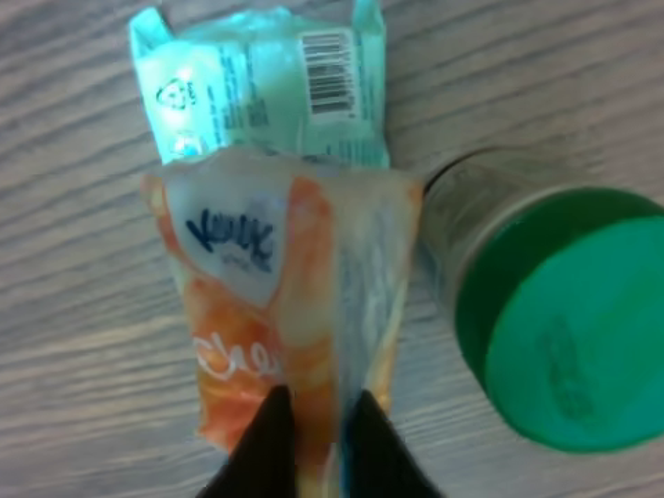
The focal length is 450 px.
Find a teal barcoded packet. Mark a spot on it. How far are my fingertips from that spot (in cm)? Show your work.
Where the fingertips would meet: at (334, 411), depth: about 9.5 cm
Teal barcoded packet: at (259, 90), depth: about 13.8 cm
Ahead = object depth - fingertip depth = 13.8 - 9.5 = 4.3 cm
Right of the fingertips: about -2.3 cm
Down from the fingertips: about -8.3 cm
Total distance = sqrt(ahead^2 + right^2 + down^2) = sqrt(4.3^2 + (-2.3)^2 + (-8.3)^2) = 9.6 cm
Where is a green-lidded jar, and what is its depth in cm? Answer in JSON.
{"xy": [595, 332], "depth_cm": 10.4}
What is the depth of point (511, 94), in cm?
16.3
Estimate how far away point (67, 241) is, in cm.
17.3
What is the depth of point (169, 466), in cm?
21.7
